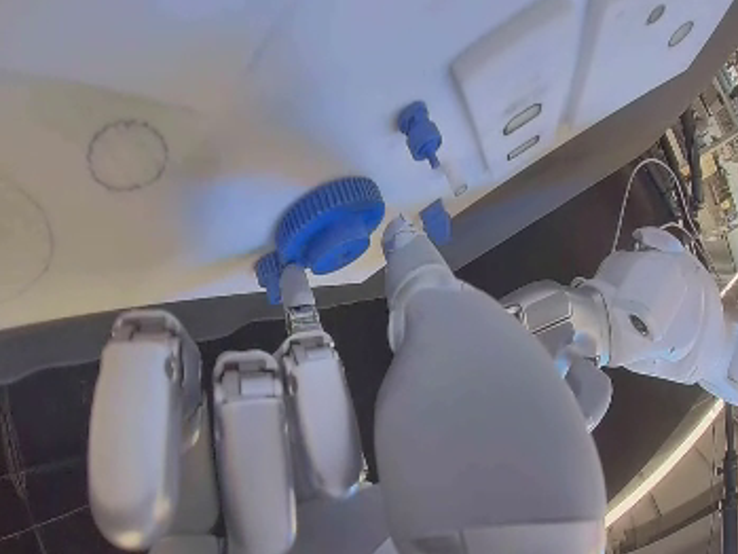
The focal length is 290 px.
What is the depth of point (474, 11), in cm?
6.8
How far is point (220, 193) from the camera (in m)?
0.10
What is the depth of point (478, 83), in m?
0.09
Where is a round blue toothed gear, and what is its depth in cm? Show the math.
Location: (330, 227)
Edges: (278, 253), (382, 200)
Apparent span = sqrt((382 - 278)^2 + (253 - 200)^2) = 117 px
True span: about 5.6 cm
Distance from the camera = focal length * true span / apparent span = 290 * 5.6 / 117 = 13.9 cm
